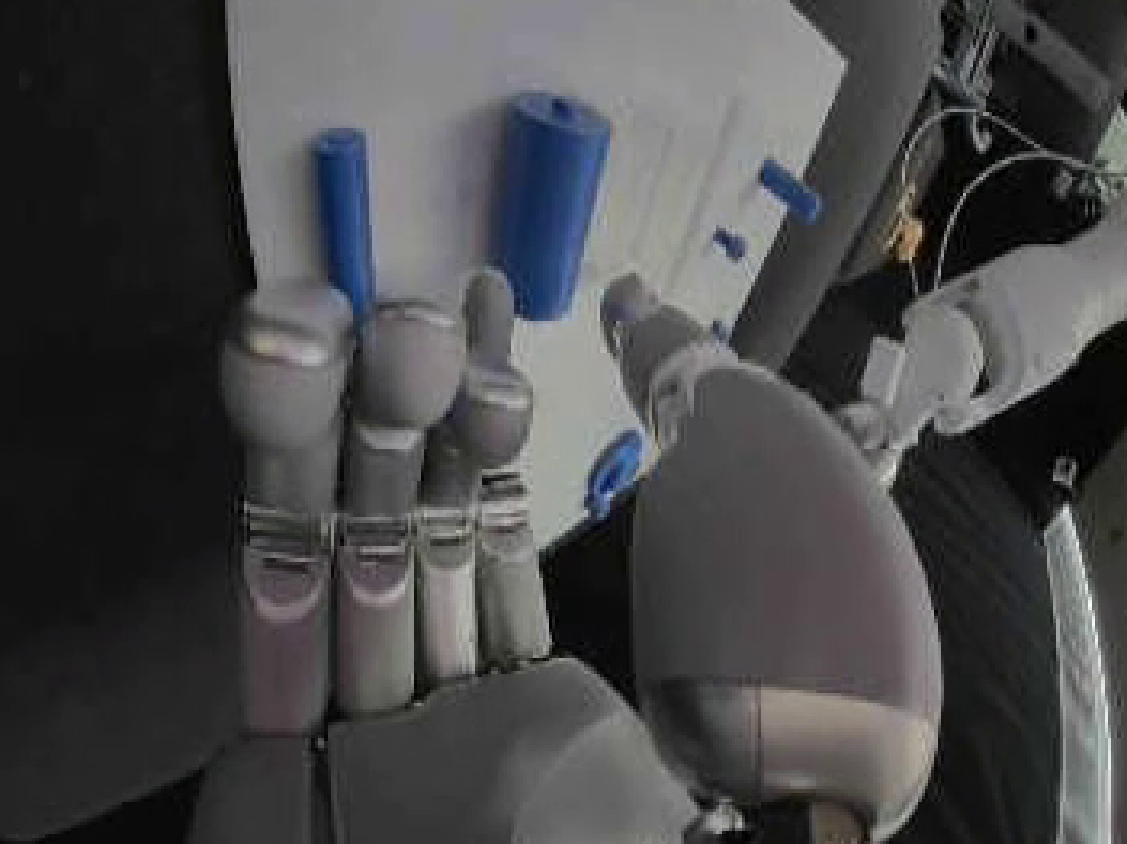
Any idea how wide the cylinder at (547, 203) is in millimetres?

32 mm

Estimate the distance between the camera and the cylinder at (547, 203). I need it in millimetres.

128 mm

